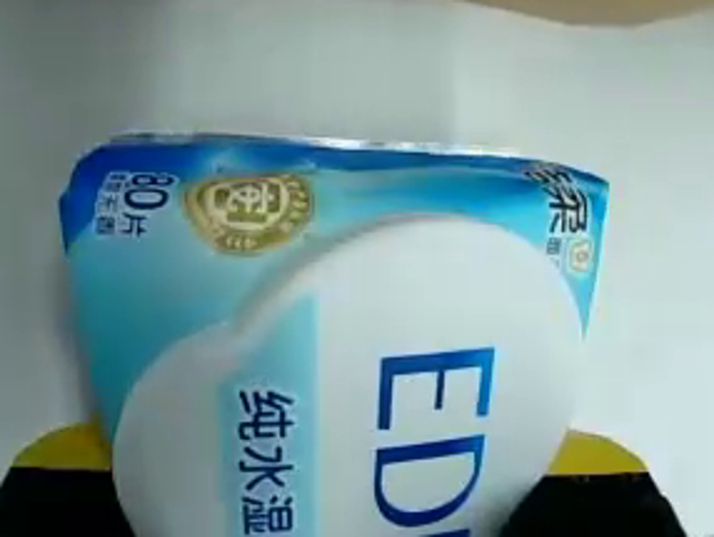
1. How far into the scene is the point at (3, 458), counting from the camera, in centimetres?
14.0
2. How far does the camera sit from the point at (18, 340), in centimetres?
13.3
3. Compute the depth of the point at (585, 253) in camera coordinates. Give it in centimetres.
8.1
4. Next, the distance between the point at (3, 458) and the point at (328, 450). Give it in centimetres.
13.9
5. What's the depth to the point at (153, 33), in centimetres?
12.2
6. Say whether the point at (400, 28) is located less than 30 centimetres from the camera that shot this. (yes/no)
Yes
